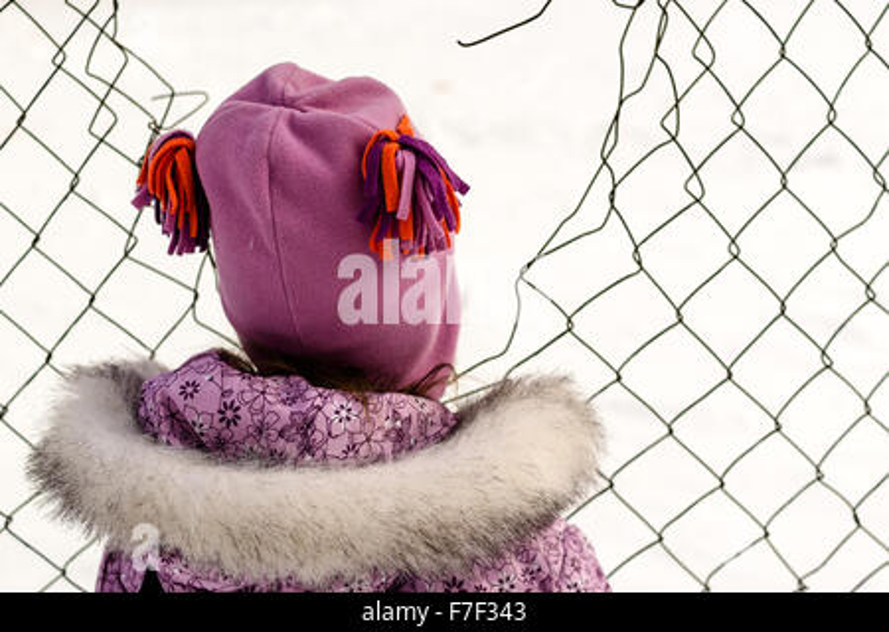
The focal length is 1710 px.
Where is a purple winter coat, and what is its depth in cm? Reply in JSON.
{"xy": [319, 482], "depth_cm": 119.4}
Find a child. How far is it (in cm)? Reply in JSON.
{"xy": [319, 380], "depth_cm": 128.5}
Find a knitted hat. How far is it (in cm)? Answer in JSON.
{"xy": [317, 222], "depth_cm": 123.0}
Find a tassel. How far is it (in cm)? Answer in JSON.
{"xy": [407, 194], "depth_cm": 120.8}
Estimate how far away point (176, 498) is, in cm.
118.9
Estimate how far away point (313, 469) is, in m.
1.21
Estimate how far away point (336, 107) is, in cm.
125.3
